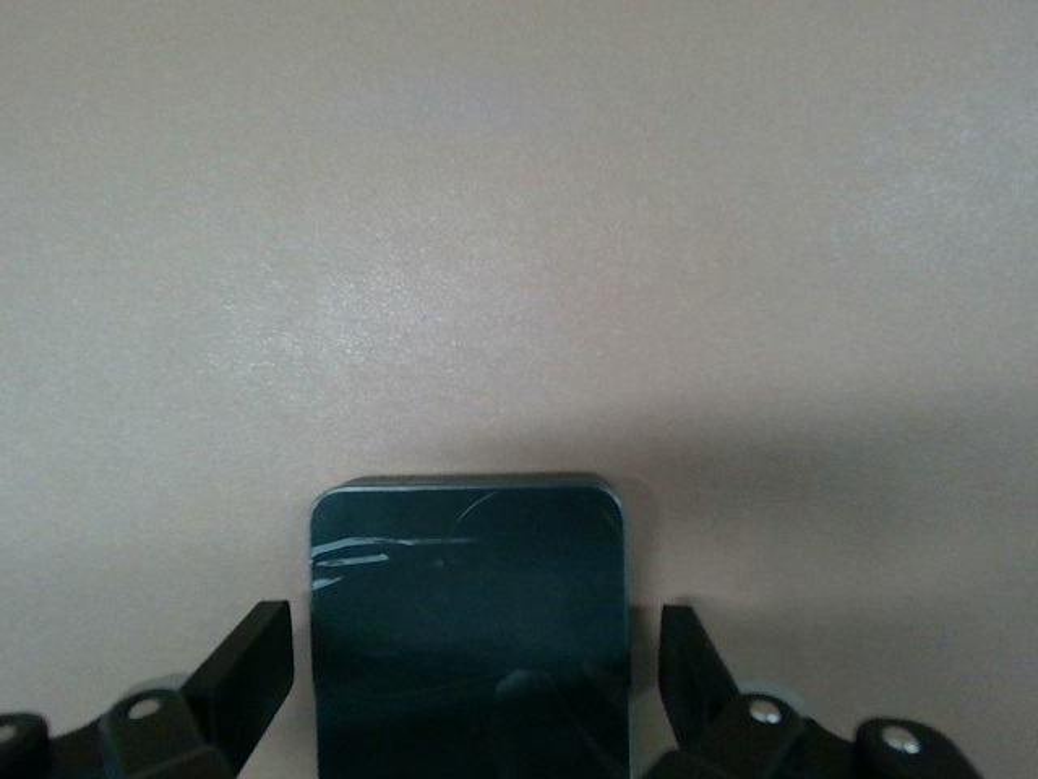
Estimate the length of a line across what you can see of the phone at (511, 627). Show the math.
True span: about 7.3 cm
Edge pixels: (312, 627), (628, 627)
Apparent span = 628 - 312 = 316 px
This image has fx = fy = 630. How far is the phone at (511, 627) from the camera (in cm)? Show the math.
Distance from the camera = focal length * true span / apparent span = 630 * 7.3 / 316 = 14.6 cm
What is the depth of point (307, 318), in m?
0.161
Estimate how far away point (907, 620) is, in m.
0.149
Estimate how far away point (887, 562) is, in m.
0.150
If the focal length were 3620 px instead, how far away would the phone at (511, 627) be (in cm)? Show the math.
Distance from the camera = focal length * true span / apparent span = 3620 * 7.3 / 316 = 83.6 cm
